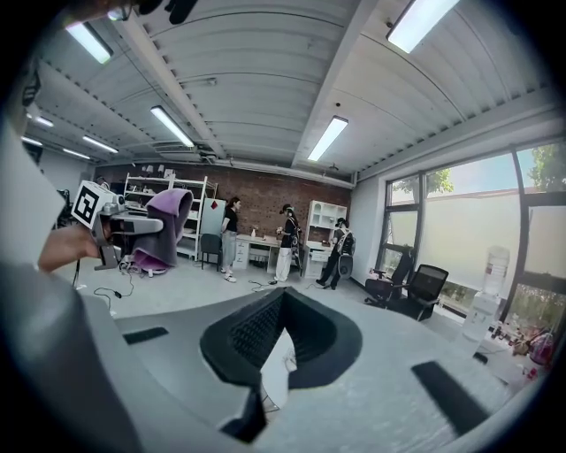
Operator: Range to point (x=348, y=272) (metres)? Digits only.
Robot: 2.42
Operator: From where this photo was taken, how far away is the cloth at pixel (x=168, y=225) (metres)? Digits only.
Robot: 0.21
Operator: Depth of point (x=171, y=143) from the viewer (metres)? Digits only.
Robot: 2.57
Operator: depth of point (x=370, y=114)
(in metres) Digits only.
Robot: 1.37
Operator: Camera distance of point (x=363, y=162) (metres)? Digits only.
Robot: 2.79
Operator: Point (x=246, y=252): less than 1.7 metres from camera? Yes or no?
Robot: no
